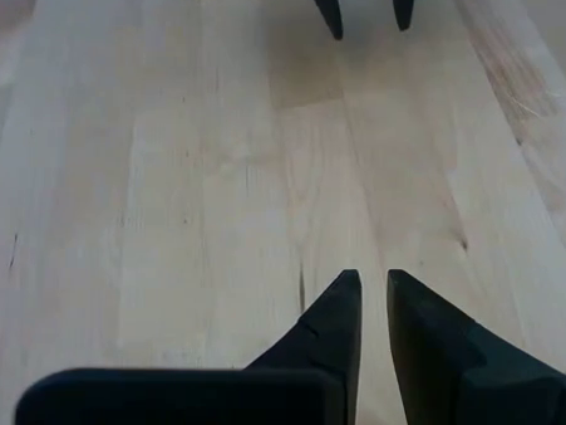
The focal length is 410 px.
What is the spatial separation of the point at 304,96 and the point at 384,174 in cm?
8.6

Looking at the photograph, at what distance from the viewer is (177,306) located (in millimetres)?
233

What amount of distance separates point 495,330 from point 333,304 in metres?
0.160

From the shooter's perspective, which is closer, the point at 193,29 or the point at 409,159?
the point at 409,159

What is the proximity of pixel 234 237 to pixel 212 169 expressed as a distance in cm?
5.3

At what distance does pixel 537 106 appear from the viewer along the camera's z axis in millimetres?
260

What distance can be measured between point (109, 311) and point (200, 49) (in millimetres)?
207

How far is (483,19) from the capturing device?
30.4 centimetres

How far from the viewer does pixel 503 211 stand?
22.9 centimetres

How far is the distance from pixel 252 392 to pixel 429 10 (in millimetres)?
353

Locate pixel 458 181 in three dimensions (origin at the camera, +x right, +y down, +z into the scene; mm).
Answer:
(109, -19, 242)

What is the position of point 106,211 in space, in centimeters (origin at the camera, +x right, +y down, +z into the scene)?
(-11.1, 0.0, 27.0)

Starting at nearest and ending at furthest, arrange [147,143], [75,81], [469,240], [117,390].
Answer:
[117,390], [469,240], [147,143], [75,81]

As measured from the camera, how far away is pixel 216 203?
0.857 ft

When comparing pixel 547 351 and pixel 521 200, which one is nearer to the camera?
pixel 547 351

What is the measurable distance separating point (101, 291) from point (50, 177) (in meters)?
0.096

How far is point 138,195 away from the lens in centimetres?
27.3

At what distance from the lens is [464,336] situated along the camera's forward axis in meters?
0.066

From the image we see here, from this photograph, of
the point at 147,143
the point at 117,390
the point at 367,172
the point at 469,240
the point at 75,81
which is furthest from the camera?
the point at 75,81

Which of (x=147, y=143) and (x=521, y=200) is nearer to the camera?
(x=521, y=200)

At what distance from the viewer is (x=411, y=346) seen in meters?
0.078

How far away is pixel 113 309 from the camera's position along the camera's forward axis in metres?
0.238

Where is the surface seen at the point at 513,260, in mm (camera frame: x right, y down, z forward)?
(130, 27, 214)
